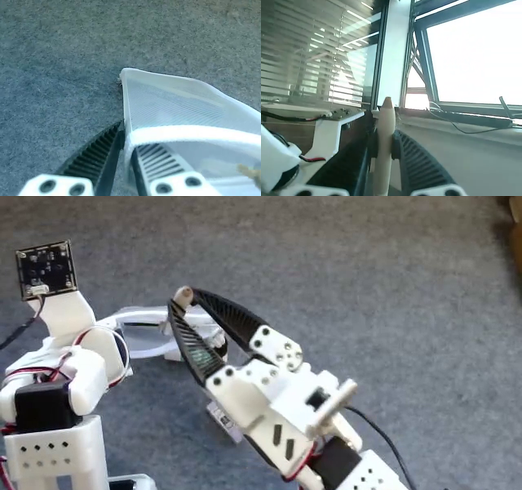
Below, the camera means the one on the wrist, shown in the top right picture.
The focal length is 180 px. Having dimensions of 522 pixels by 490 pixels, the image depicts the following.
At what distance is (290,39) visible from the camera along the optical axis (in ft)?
1.902

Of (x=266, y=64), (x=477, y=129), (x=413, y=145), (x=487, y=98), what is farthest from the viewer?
(x=487, y=98)

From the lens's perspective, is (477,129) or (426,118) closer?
(477,129)

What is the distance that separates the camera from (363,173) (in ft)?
0.295

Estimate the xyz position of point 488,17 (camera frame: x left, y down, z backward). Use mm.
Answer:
(-314, -276, -631)

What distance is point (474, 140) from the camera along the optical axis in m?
0.467

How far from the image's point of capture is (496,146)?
1.413ft

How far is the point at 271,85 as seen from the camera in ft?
1.809

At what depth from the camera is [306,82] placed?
0.613 meters

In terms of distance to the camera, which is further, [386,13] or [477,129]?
[386,13]

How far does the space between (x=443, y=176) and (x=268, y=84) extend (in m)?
0.617

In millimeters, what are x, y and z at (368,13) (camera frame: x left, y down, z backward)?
(110, -328, -717)

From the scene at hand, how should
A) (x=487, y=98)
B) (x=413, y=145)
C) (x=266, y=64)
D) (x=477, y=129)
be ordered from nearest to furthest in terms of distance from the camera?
(x=413, y=145) < (x=477, y=129) < (x=266, y=64) < (x=487, y=98)

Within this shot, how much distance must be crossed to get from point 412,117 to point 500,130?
0.246 metres

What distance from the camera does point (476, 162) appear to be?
465 mm

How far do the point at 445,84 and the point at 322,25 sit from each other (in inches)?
20.11

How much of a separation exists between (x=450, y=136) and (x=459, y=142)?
0.101ft

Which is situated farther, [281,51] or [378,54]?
[378,54]

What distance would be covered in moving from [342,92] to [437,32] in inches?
18.07

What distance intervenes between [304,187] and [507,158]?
1.509 feet

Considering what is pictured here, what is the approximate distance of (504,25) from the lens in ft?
1.961

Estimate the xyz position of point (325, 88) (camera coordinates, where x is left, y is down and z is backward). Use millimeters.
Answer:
(250, -33, -649)

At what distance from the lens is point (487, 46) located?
640 mm
